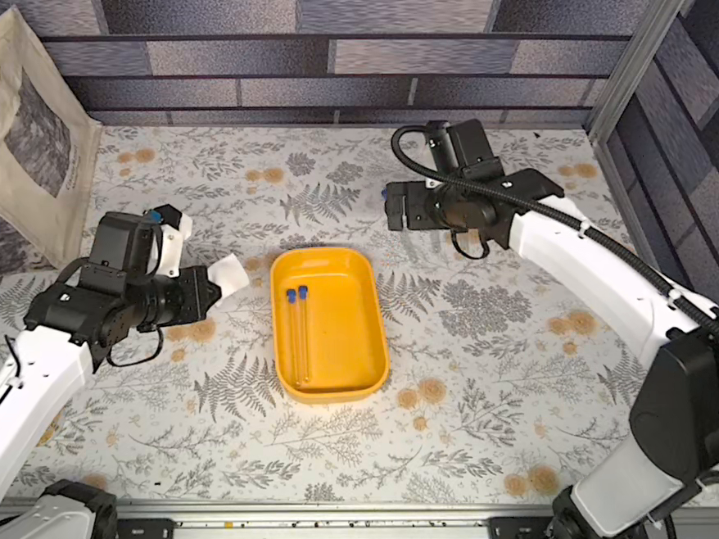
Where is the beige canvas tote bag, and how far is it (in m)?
(11, 149), 0.922 m
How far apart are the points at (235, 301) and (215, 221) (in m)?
0.168
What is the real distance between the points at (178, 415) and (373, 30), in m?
0.742
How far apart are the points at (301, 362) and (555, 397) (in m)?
0.380
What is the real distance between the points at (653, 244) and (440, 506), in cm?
64.3
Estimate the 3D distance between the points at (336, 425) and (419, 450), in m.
0.121
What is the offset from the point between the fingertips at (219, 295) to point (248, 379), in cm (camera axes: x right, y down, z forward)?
3.4, 14.7, 9.8
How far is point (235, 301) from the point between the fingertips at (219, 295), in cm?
18.5
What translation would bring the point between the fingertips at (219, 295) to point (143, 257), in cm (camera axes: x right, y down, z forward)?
-6.4, -7.2, -16.2
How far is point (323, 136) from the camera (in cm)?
122.6
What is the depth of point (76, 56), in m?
1.138
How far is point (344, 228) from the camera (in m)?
1.082
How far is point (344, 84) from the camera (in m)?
1.204
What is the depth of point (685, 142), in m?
1.006
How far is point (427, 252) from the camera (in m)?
1.046
